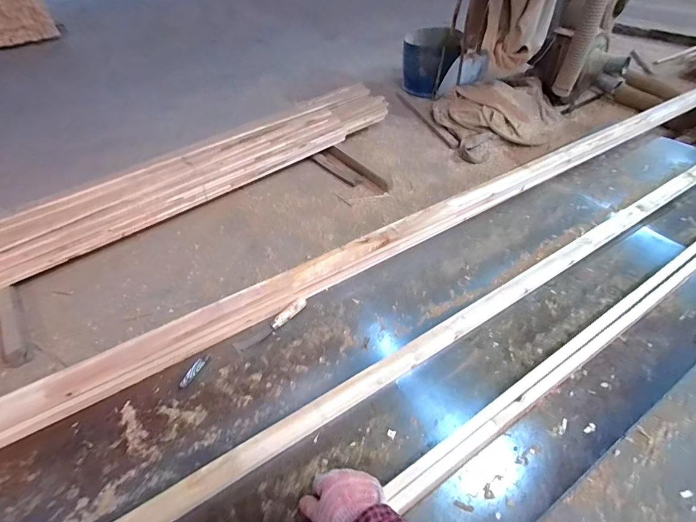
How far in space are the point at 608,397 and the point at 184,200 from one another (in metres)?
2.29

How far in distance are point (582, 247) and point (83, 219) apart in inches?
96.08

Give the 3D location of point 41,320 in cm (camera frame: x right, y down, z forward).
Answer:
(-154.0, 29.9, 187.7)

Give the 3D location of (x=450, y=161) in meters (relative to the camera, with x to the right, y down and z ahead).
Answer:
(0.755, -0.738, 2.756)

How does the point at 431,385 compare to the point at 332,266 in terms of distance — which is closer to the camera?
the point at 431,385

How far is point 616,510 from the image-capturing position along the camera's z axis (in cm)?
121.1

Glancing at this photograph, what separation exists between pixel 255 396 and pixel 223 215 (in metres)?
1.82

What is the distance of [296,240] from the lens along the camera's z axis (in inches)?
86.19

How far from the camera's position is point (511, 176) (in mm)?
1118

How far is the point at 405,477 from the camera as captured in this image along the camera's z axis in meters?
0.58

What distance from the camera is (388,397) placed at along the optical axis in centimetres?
71.7

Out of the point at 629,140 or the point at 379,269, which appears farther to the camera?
the point at 629,140

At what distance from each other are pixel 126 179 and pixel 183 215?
403 mm

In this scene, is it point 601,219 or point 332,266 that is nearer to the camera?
point 332,266

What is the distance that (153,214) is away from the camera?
88.59 inches

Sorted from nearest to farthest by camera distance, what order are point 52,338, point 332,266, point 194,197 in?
point 332,266, point 52,338, point 194,197

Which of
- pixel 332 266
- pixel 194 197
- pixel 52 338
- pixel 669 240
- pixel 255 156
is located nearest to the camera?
pixel 332 266

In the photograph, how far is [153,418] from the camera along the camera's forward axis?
2.341 ft

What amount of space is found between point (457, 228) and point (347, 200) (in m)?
1.44

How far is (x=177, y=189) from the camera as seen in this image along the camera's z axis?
2.27m

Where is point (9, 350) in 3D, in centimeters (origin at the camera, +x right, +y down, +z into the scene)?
(-159.8, 42.1, 176.6)

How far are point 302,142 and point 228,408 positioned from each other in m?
2.30

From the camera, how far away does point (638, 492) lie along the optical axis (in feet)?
4.18
